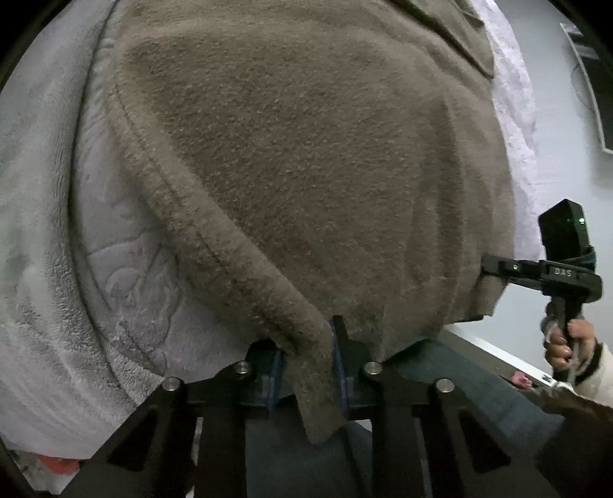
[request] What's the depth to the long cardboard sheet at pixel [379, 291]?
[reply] not visible
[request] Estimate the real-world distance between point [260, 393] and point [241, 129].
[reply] 0.103 metres
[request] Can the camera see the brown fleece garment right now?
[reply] yes
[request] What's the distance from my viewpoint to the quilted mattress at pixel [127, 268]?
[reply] 0.087 metres
